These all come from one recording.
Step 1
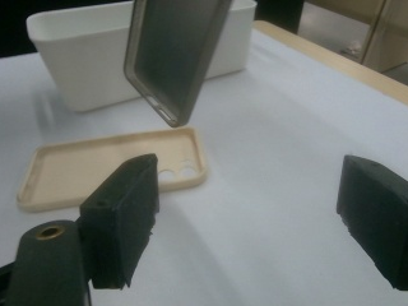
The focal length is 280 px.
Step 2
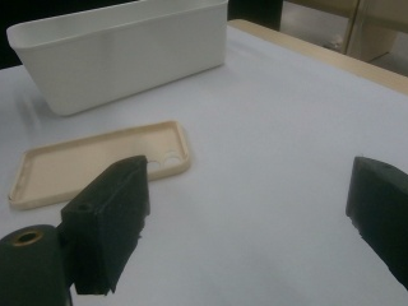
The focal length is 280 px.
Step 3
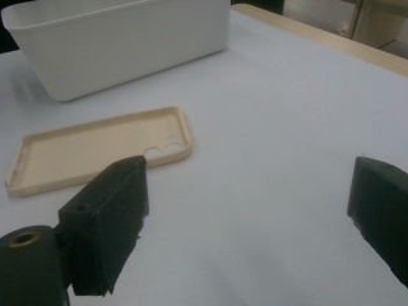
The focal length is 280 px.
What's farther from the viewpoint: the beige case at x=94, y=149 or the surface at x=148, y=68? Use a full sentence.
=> Comparing how far the beige case at x=94, y=149 and the surface at x=148, y=68 are from the camera, the farther is the surface at x=148, y=68.
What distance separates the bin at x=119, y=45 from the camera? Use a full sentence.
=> The bin at x=119, y=45 is at a depth of 34.3 centimetres.
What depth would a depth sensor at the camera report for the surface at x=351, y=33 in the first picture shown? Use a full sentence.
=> The range from the camera to the surface at x=351, y=33 in the first picture shown is 225.5 centimetres.
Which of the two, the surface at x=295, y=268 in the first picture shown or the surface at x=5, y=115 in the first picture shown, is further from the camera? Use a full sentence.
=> Checking the surface at x=295, y=268 in the first picture shown against the surface at x=5, y=115 in the first picture shown, the farther from the camera turns out to be the surface at x=5, y=115 in the first picture shown.
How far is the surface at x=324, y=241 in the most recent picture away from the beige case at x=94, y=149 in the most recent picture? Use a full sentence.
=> The distance from the surface at x=324, y=241 in the most recent picture to the beige case at x=94, y=149 in the most recent picture is 23.0 centimetres.
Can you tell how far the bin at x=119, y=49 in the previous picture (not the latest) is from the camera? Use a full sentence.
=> In camera coordinates, the bin at x=119, y=49 in the previous picture (not the latest) has a depth of 34.6 centimetres.
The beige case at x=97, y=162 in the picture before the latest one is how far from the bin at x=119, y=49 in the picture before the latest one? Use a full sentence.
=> Between the bin at x=119, y=49 in the picture before the latest one and the beige case at x=97, y=162 in the picture before the latest one, the distance is 14.5 centimetres.
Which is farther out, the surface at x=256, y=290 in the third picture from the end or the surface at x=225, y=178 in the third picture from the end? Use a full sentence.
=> Comparing the surface at x=225, y=178 in the third picture from the end and the surface at x=256, y=290 in the third picture from the end, the more distant object is the surface at x=225, y=178 in the third picture from the end.
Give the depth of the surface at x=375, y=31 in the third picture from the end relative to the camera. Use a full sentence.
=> Along the camera's viewing axis, the surface at x=375, y=31 in the third picture from the end is 153.8 centimetres out.
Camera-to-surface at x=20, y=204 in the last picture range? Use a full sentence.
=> The photo places the surface at x=20, y=204 in the last picture at a depth of 24.9 centimetres.
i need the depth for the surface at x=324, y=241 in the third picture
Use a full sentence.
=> The distance between the camera and the surface at x=324, y=241 in the third picture comes out to 19.8 centimetres.
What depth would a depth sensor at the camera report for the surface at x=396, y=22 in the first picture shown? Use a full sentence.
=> Measured from the camera, the surface at x=396, y=22 in the first picture shown is 143.8 centimetres away.
